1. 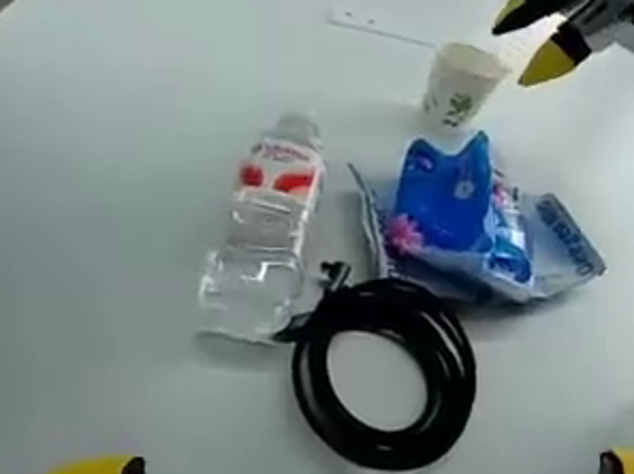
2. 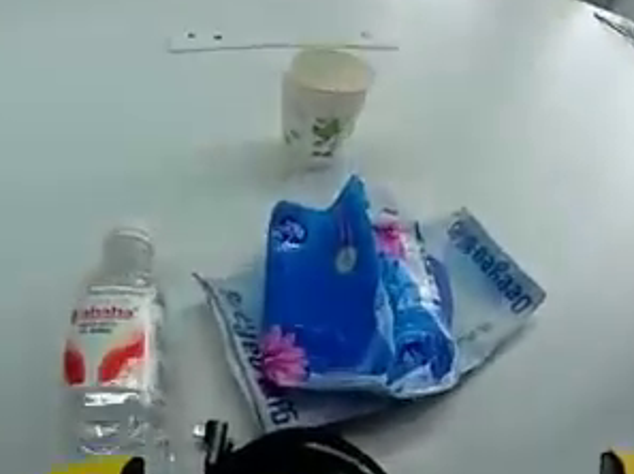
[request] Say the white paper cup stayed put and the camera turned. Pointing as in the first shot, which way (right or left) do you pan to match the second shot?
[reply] Right.
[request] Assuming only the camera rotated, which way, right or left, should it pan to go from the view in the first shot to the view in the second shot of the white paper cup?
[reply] Right.
